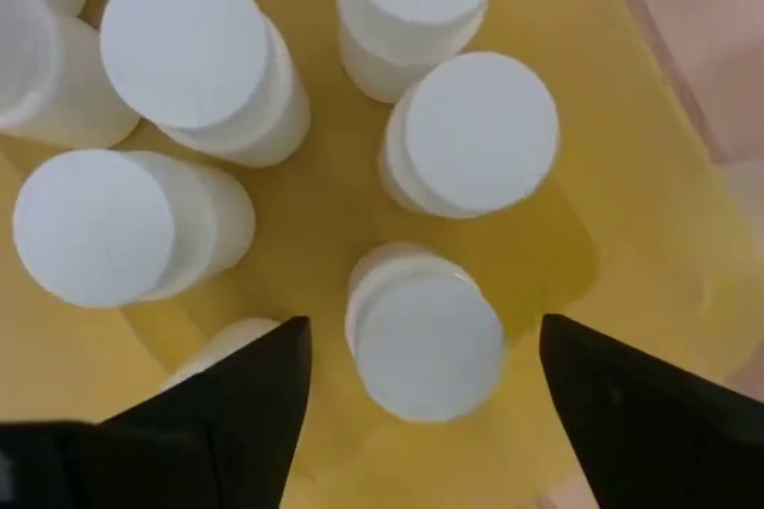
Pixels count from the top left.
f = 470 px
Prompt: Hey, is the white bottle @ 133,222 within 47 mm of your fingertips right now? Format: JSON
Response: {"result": false}

